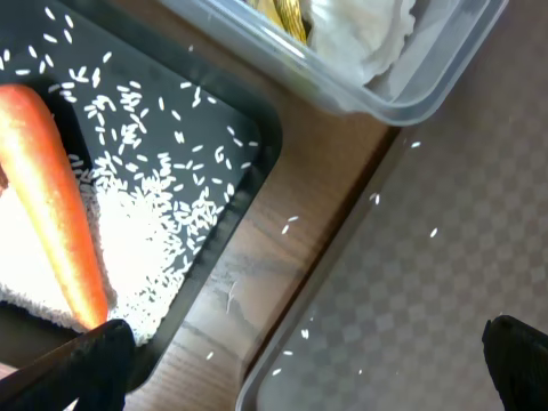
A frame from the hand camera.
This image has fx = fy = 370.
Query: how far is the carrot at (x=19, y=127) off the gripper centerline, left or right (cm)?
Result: left 14.8 cm
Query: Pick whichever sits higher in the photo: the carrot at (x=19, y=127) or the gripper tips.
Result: the carrot at (x=19, y=127)
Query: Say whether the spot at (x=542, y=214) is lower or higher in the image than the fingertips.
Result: higher
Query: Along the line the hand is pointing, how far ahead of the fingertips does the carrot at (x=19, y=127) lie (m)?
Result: 0.114 m
